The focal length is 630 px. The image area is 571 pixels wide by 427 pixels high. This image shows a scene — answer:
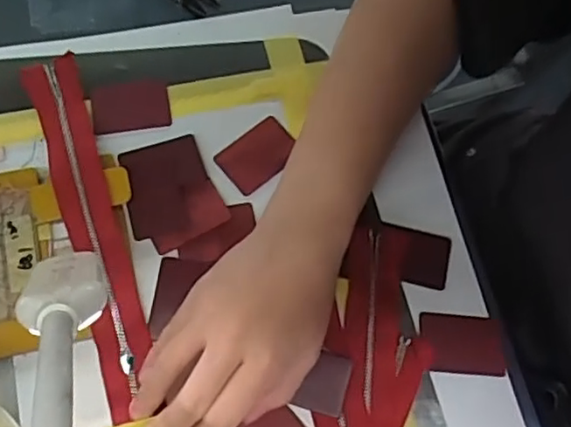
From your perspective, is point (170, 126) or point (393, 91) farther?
point (170, 126)

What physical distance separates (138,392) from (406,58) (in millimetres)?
248

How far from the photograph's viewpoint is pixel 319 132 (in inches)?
15.11

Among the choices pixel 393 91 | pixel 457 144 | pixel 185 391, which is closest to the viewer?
pixel 185 391

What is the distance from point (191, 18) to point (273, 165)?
0.421 ft

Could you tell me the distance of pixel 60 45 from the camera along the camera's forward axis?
0.419 meters

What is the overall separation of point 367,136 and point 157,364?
0.178m

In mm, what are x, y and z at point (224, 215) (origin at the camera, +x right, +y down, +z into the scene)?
(-39, 1, 397)

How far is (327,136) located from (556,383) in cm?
26.0

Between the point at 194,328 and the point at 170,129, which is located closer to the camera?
the point at 194,328

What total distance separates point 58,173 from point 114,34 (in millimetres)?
114

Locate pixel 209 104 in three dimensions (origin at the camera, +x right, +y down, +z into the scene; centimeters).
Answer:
(-5.2, -7.5, 42.4)

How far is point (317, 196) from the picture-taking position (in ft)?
1.191

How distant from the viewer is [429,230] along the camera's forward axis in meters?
0.422

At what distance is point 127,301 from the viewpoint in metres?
0.370

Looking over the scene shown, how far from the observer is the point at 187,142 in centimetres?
41.1

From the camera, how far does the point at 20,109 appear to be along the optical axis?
0.405m

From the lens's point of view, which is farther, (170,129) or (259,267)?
(170,129)

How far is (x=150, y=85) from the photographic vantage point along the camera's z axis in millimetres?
420

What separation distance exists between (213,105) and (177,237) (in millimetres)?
98

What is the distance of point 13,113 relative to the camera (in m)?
0.403

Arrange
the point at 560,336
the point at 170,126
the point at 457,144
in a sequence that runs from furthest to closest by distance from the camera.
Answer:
the point at 457,144, the point at 560,336, the point at 170,126

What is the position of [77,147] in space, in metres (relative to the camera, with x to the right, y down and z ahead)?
(-0.135, -0.043, 0.394)
